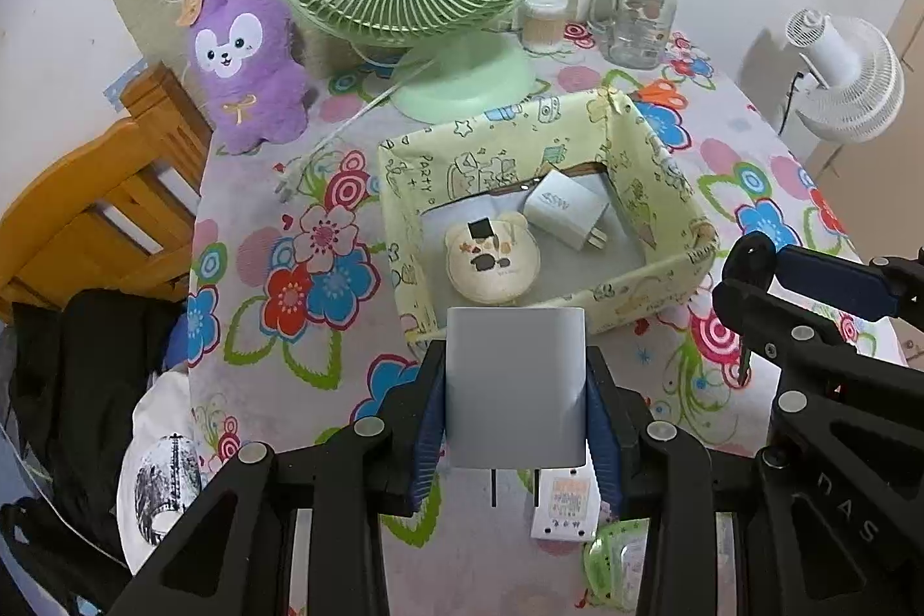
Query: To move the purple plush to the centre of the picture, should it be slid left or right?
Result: Right.
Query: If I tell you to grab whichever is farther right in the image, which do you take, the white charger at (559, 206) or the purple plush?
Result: The white charger.
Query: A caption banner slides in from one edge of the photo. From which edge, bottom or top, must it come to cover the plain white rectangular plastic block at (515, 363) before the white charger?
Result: Bottom.
